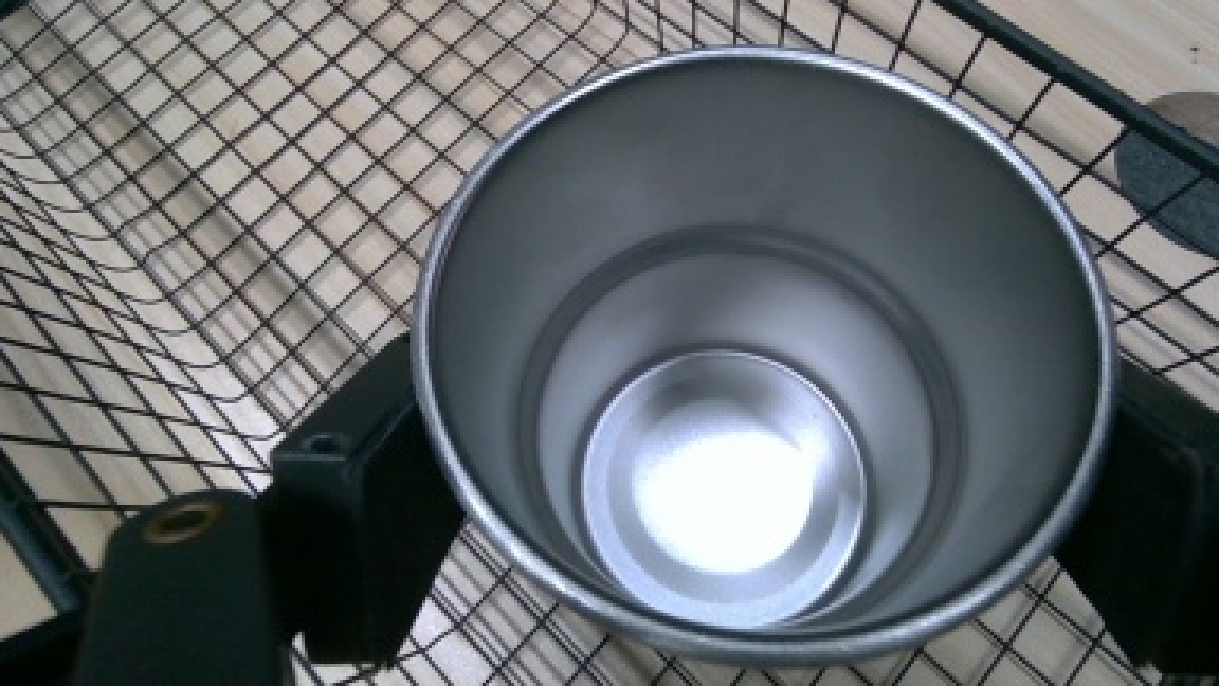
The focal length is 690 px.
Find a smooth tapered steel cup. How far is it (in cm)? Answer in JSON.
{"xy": [766, 331], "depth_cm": 11.6}
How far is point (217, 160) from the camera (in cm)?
19.6
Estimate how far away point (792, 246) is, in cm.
10.0
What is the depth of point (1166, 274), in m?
0.172
